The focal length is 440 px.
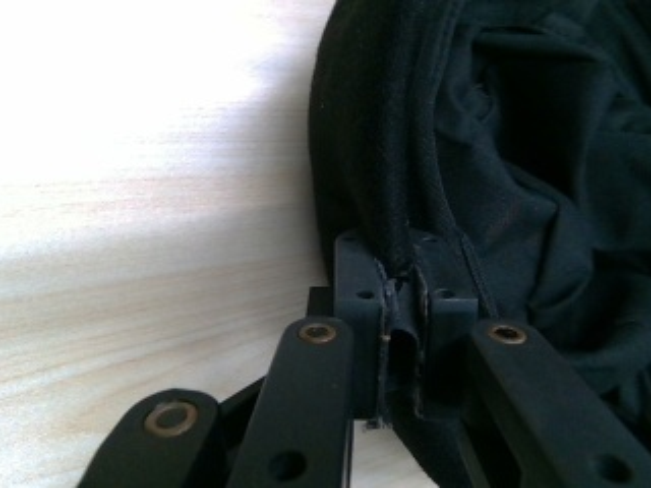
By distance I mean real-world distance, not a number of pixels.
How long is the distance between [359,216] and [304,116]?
0.224ft

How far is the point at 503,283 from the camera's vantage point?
174mm

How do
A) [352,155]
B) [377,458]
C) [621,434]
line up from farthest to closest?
[377,458] → [352,155] → [621,434]

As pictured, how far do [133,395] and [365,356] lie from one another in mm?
84

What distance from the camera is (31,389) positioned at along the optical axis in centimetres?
12.3

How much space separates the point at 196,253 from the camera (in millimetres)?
145

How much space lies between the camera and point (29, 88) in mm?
131

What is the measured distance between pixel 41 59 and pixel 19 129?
22 millimetres

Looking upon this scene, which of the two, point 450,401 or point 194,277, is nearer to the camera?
point 450,401

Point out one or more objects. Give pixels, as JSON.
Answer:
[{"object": "cap", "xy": [611, 204]}]

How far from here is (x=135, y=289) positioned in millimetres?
136

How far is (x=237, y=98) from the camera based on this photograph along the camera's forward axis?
6.17 inches

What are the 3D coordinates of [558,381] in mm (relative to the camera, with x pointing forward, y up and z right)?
(60, -19, 33)

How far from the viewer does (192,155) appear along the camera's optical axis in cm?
14.8

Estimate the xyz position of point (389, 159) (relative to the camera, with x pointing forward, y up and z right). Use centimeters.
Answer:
(9.6, 1.8, 1.4)

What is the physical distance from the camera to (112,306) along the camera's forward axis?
133 millimetres

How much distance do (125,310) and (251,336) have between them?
39 mm

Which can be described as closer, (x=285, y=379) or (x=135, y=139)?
(x=285, y=379)
